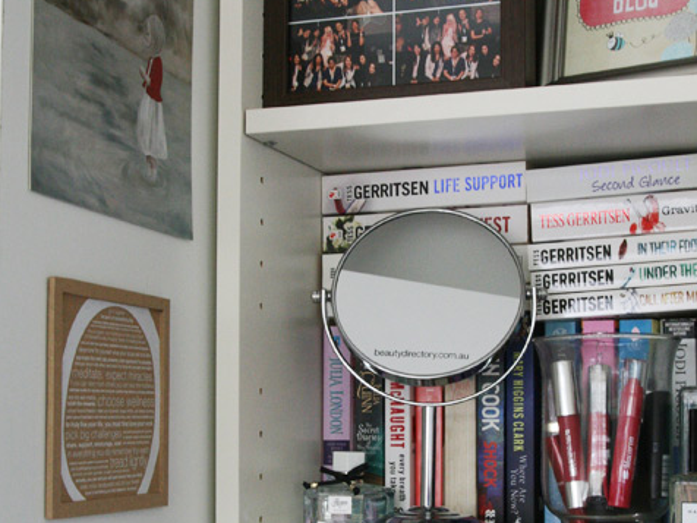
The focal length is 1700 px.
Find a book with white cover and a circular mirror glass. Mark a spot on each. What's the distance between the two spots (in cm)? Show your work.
Book with white cover: pixel (643, 248), depth ≈ 125.1 cm
Circular mirror glass: pixel (428, 296), depth ≈ 127.0 cm
Offset across the image ≈ 16.2 cm
Depth offset = 127.0 - 125.1 = 1.9 cm
Distance = √(offset across the image² + depth offset²) = √(16.2² + 1.9²) = 16.3 cm
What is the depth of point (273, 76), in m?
1.241
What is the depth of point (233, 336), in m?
1.204
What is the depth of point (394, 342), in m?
1.263
